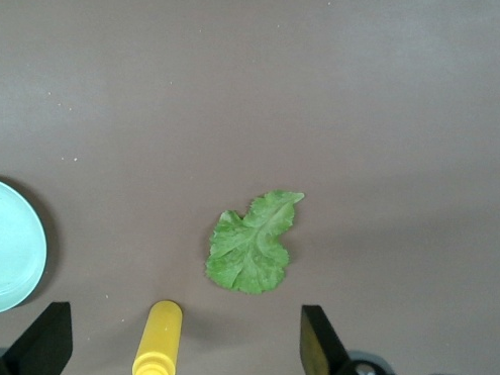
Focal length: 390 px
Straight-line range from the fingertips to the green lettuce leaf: 39 cm.
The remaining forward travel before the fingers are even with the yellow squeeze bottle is 24 cm.
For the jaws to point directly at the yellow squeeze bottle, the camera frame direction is down.
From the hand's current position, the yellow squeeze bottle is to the left.
